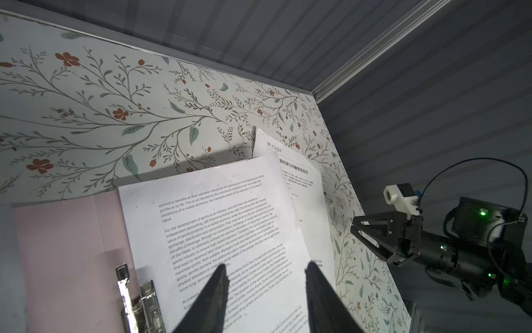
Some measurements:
Q: how far to strafe and how far to raise or lower to aim at the metal clip @ (141,311)
A. 119mm to the left, 108mm up B. 119mm to the left, 108mm down C. 119mm to the right, 108mm up D. 119mm to the right, 108mm down
A: B
